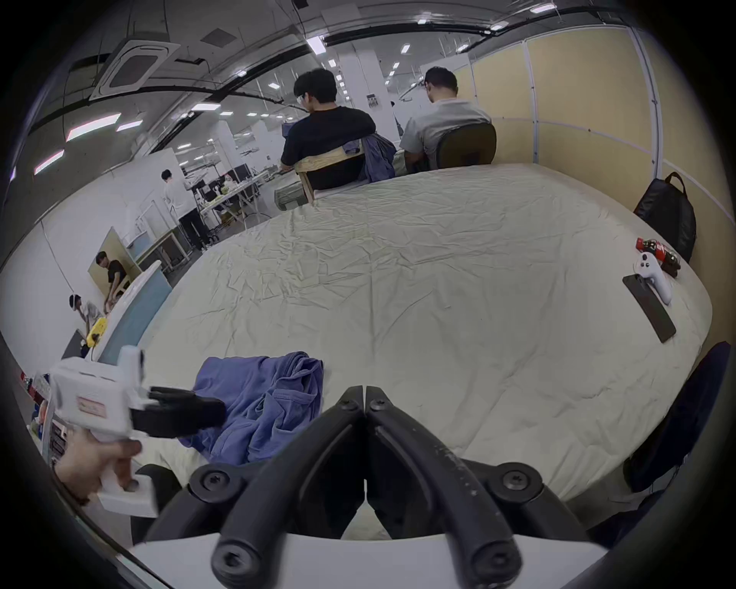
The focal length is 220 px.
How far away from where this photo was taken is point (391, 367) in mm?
276

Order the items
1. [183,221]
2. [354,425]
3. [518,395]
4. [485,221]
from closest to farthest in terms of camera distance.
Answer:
1. [354,425]
2. [518,395]
3. [485,221]
4. [183,221]

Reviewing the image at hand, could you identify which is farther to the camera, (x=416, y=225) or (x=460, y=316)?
(x=416, y=225)

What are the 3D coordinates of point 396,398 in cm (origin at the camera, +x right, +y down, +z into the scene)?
(3.4, 12.4, 24.2)

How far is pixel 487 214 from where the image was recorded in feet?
1.603

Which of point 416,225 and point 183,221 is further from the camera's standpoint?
point 183,221

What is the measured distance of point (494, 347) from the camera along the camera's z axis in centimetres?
24.8

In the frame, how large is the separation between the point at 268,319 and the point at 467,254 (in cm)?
42.4

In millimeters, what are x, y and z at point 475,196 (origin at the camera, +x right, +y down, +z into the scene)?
(335, -312, 586)

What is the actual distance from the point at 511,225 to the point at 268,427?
59.9 cm

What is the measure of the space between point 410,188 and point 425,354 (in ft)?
2.304

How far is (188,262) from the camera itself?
10.332ft

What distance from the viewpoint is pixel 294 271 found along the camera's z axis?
52.8 centimetres

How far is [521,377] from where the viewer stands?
208mm

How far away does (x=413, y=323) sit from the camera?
31.7 cm

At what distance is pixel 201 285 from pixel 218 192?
593.0 cm

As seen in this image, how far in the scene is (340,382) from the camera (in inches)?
10.96

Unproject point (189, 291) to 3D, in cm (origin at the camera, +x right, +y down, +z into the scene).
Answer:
(-73.6, -1.6, 69.8)

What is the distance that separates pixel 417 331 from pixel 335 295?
0.590 feet

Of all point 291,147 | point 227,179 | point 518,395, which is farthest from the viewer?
point 227,179

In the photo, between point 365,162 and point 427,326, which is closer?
point 427,326

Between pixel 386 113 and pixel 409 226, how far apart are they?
6.098 meters

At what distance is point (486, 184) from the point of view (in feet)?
2.122
